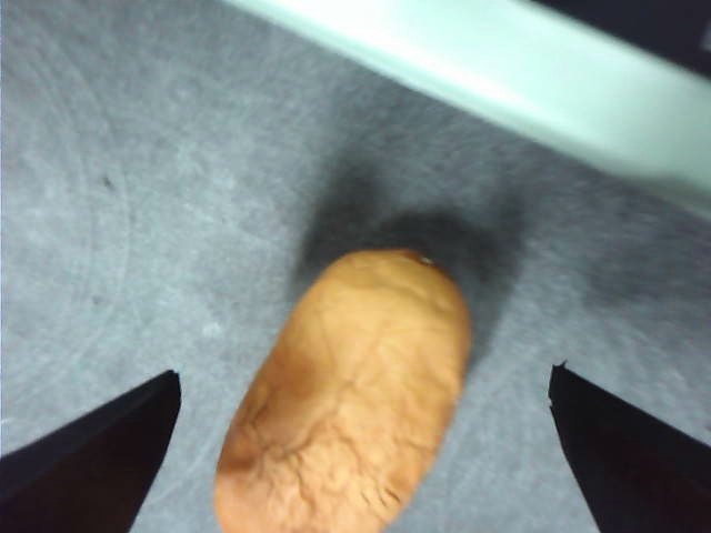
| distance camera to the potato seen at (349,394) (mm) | 114 |
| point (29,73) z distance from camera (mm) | 157 |
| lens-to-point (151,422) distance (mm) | 109 |
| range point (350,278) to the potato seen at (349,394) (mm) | 26 |
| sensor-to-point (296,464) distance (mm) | 118 |
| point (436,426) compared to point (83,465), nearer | point (83,465) |
